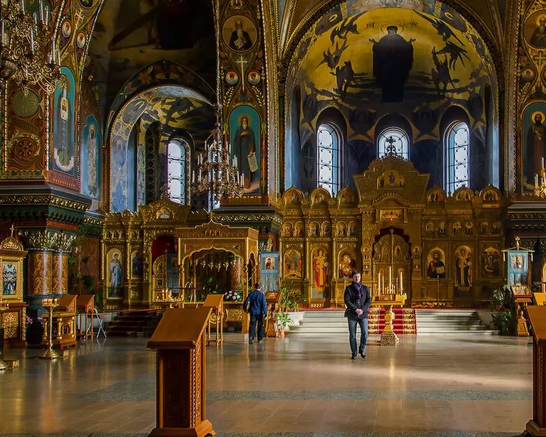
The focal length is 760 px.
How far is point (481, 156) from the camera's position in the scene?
27.6 meters

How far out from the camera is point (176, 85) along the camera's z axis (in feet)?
82.9

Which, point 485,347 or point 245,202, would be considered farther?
point 245,202

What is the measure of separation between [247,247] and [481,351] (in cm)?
706

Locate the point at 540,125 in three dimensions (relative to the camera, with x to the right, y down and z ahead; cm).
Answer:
(782, -274, 2212)

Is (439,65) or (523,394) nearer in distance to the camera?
(523,394)

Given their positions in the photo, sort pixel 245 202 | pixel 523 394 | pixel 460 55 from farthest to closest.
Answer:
pixel 460 55, pixel 245 202, pixel 523 394

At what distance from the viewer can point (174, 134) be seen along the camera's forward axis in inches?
1149

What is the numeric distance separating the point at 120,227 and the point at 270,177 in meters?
5.67

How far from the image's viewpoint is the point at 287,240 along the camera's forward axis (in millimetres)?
24531

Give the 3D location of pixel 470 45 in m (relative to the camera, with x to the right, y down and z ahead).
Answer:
(6.51, -5.71, 24.94)

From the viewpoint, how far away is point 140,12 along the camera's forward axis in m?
23.7

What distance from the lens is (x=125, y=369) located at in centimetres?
1180

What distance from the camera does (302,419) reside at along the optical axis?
7.32m

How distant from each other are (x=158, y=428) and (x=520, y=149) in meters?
18.2

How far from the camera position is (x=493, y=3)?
2208 centimetres

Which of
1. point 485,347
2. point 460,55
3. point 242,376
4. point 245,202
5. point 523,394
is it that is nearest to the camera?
point 523,394

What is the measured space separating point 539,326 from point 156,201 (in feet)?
64.2

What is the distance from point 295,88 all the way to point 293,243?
5.41 meters

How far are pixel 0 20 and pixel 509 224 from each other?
16.9m

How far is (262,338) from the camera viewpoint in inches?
669

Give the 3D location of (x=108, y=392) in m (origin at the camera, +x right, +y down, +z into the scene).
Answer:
(-1.99, 2.11, 9.29)
